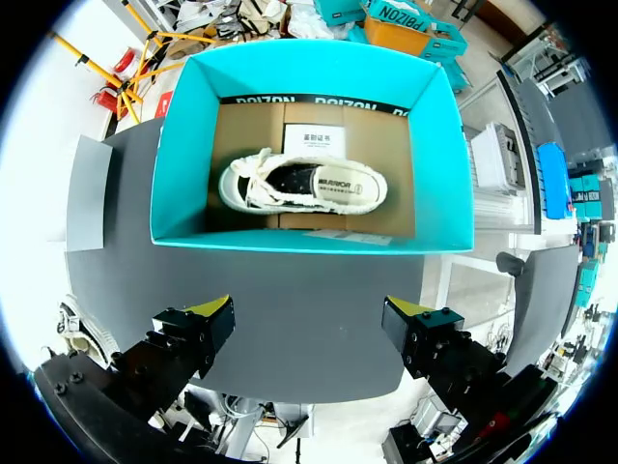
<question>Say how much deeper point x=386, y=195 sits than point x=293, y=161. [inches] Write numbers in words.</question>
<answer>three inches</answer>
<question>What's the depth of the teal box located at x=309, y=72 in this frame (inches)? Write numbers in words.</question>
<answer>ten inches</answer>
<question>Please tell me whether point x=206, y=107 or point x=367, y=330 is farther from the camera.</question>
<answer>point x=367, y=330</answer>
